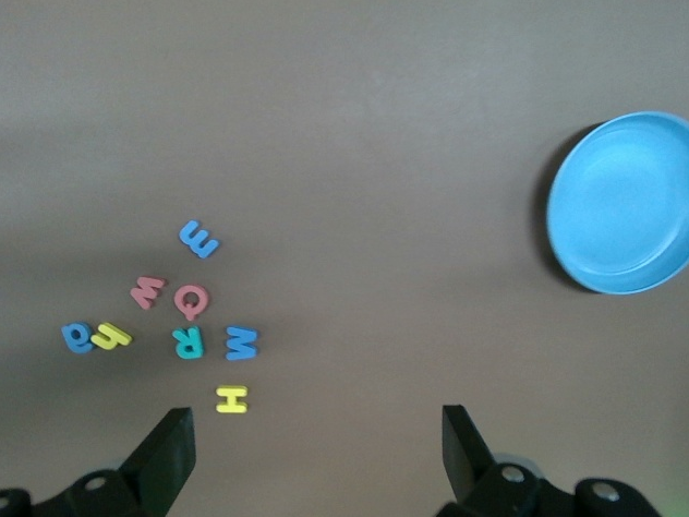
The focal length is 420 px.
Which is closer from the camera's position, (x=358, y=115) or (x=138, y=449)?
(x=138, y=449)

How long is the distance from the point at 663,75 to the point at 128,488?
23.01 inches

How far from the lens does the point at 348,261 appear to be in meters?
0.457

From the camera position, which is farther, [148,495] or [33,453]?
[33,453]

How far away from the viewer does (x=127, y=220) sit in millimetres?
427

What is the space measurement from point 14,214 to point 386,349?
409 millimetres

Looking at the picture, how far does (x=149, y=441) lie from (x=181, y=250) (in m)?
0.340

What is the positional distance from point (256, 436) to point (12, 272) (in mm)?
312

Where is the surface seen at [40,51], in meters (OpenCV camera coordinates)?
(-0.282, -0.192, 0.390)

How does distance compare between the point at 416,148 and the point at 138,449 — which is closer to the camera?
the point at 138,449

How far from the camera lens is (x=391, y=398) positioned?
0.497 meters

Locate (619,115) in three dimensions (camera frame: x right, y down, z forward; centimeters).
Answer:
(30.0, -15.6, 45.3)

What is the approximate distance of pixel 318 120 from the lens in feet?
1.397

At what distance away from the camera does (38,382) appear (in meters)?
0.452

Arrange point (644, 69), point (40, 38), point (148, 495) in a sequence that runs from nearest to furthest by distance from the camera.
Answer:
1. point (148, 495)
2. point (40, 38)
3. point (644, 69)

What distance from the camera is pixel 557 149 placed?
45.4 centimetres

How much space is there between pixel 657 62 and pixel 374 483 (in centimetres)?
57.7

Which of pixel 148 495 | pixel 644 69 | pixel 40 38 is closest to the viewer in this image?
pixel 148 495

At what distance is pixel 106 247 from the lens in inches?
16.93

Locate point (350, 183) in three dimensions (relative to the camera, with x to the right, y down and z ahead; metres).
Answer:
(0.006, -0.078, 0.441)

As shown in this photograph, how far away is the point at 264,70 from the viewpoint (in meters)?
0.412

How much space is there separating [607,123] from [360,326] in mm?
335

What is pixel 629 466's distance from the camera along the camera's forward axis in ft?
1.806
